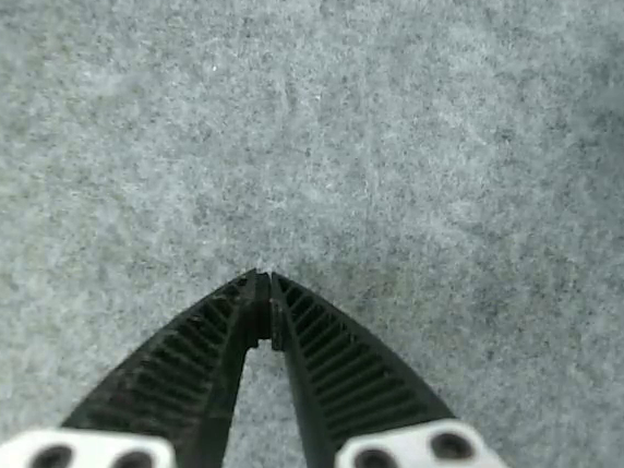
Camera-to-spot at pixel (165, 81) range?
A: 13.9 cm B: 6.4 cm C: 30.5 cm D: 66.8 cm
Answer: A
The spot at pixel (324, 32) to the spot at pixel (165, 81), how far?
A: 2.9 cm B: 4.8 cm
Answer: B
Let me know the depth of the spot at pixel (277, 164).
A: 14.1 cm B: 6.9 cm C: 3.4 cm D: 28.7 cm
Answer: A
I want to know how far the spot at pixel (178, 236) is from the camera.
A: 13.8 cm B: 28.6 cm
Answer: A
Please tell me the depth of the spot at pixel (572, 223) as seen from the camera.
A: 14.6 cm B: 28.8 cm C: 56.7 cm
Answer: A
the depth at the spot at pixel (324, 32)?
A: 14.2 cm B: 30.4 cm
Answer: A
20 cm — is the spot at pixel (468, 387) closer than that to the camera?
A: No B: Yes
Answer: B
